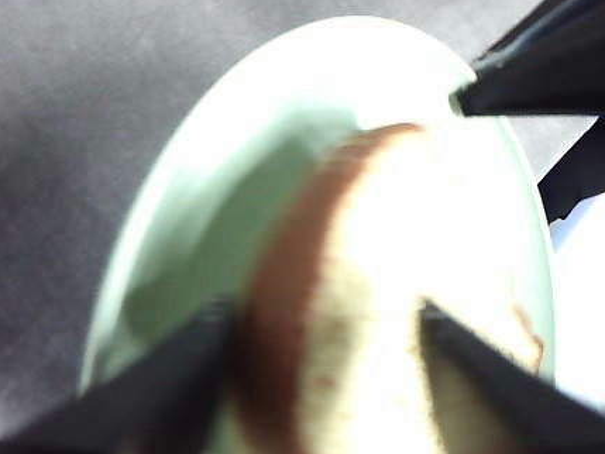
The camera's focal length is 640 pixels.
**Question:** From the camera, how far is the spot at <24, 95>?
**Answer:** Depth: 0.307 meters.

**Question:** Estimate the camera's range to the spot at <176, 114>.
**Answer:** Roughly 0.343 meters from the viewpoint.

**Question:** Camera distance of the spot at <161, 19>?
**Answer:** About 0.353 meters from the camera.

